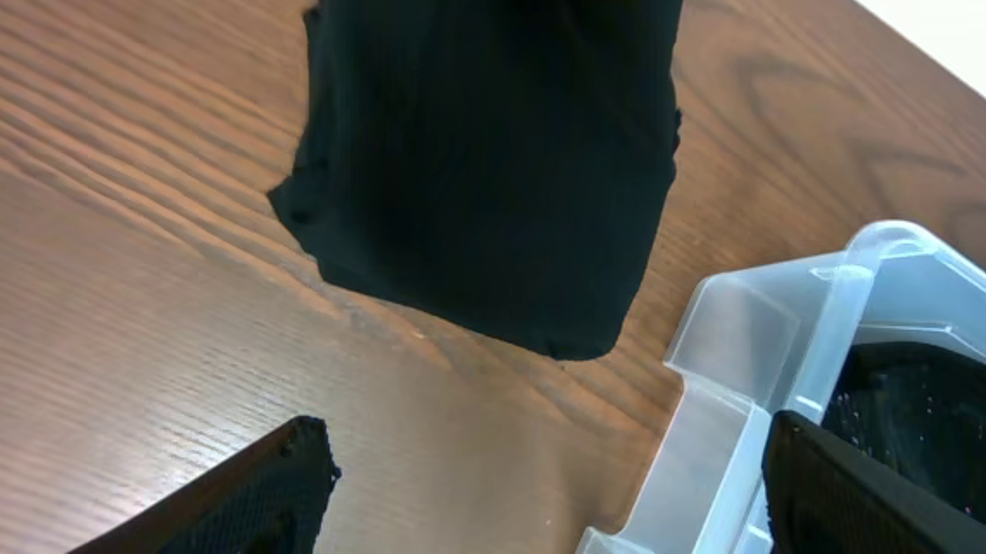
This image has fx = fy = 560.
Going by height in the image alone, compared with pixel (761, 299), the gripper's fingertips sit lower.
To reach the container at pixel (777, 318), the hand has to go right.
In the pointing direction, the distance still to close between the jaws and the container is 14.5 centimetres.
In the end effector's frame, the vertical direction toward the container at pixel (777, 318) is down.
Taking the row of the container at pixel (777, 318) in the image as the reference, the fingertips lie below it.
